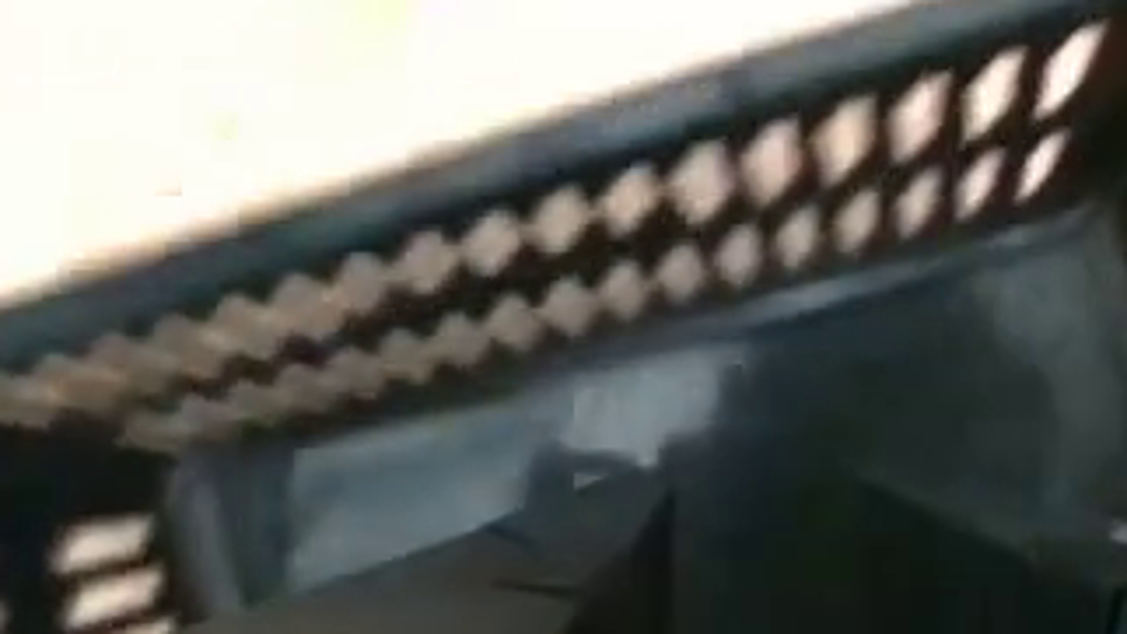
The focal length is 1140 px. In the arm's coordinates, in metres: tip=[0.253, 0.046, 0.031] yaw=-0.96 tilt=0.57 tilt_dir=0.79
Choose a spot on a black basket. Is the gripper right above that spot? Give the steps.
Black basket: pixel (1055, 239)
Where the gripper would land: (754, 547)
Error right in the image ≈ 0.044 m
Error up in the image ≈ 0.044 m
Image right, in the arm's axes = (cos(yaw), sin(yaw)) = (cos(-0.96), sin(-0.96)) = (0.574, -0.819)
Image up, in the arm's axes = (-sin(yaw), cos(yaw)) = (0.819, 0.574)
Move = error right × image right + error up × image up = 0.044 × (0.574, -0.819) + 0.044 × (0.819, 0.574) = (0.061, -0.011) m
Goal = tip + move = (0.253, 0.046) + (0.061, -0.011) = (0.314, 0.035) m
Distance to move = √(0.061² + (-0.011)²) = 0.062 m
Lined up (within 0.02 m)? 0.062 ≥ 0.02, so no
